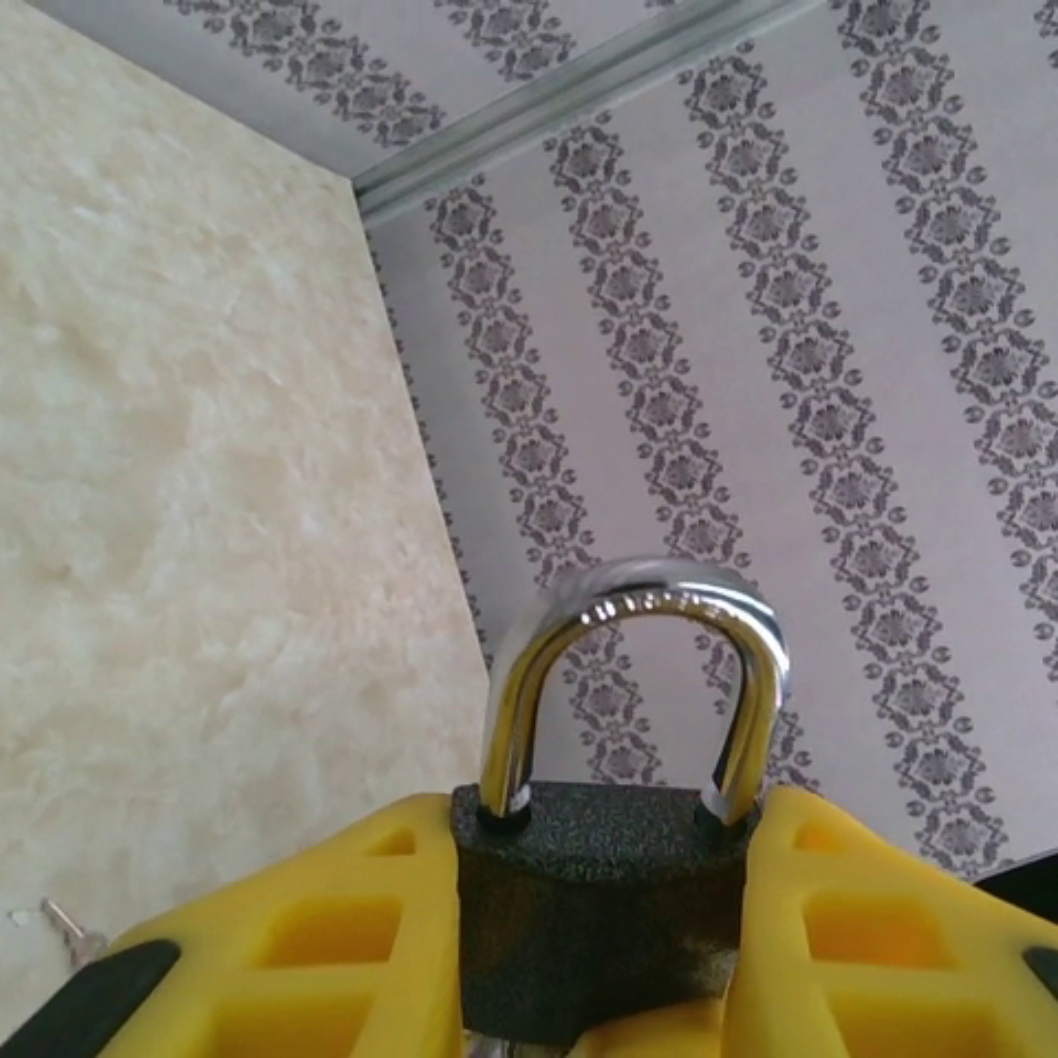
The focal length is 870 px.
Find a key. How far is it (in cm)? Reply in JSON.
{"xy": [78, 942], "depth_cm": 37.2}
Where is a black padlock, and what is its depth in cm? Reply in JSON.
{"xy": [596, 891], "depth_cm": 8.1}
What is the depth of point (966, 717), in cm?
69.9
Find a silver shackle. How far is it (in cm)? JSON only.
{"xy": [611, 594], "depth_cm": 7.8}
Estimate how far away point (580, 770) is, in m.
0.814
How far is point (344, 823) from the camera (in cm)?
54.7
